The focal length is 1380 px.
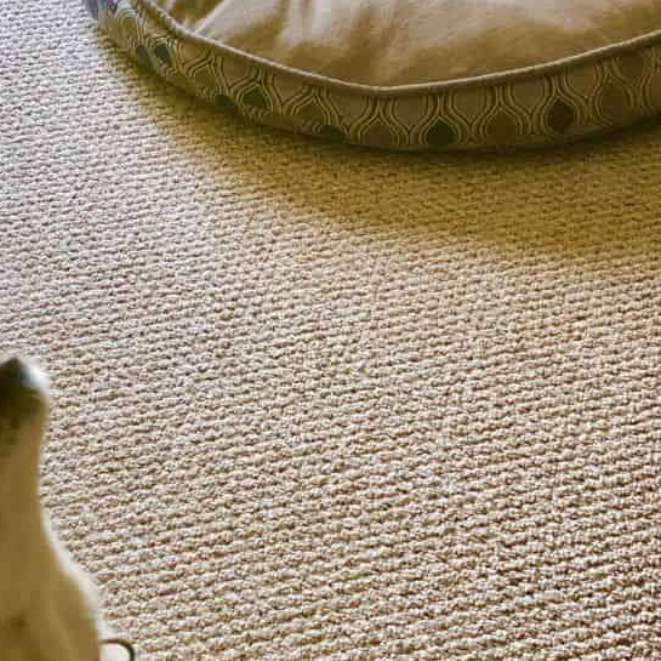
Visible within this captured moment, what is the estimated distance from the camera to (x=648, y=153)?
7.10ft

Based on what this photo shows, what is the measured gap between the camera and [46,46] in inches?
91.1

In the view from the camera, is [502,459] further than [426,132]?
No

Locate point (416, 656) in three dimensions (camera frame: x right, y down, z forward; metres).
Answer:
(0.09, 0.34, 1.46)

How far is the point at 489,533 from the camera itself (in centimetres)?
159

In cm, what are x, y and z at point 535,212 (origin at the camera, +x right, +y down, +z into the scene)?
(29, -17, 204)

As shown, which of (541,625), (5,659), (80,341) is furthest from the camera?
(80,341)

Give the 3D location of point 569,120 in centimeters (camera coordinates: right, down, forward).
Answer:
(35, -31, 208)

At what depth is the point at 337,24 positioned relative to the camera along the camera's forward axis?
2070 millimetres

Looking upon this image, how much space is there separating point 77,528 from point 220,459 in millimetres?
195

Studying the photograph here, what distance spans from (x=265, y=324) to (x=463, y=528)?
409mm

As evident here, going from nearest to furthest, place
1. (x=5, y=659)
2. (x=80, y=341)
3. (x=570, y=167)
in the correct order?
(x=5, y=659) < (x=80, y=341) < (x=570, y=167)

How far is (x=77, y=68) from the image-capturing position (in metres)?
2.27

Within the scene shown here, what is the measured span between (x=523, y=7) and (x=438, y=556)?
3.00 feet

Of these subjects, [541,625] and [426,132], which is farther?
[426,132]

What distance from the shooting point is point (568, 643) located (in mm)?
1490

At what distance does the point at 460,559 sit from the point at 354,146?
2.58ft

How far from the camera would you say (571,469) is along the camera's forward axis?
167 centimetres

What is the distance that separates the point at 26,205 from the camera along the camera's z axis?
1.99 m

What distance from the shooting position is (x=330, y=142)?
2.14 m

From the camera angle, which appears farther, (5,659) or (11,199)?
(11,199)

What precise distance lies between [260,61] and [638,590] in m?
0.96

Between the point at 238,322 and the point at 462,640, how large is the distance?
554 millimetres
